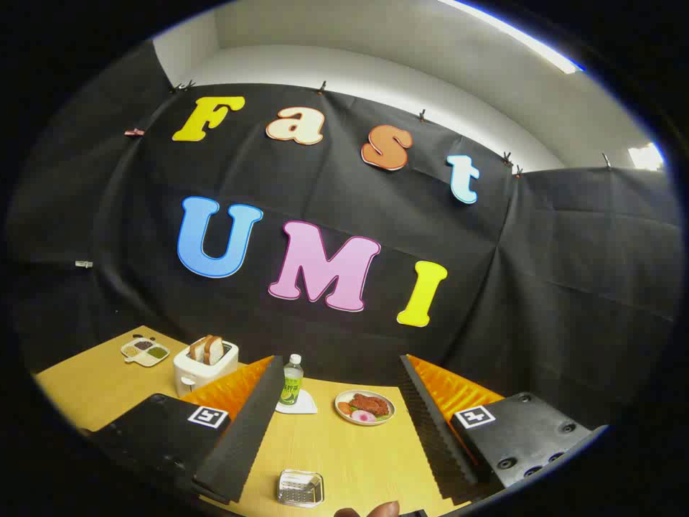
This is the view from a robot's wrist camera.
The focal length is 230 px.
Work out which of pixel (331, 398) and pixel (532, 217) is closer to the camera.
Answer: Pixel (331, 398) is closest.
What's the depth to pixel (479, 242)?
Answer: Roughly 0.882 meters from the viewpoint.
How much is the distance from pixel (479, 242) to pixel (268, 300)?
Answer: approx 0.882 meters
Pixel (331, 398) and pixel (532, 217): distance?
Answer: I get 1.175 meters.
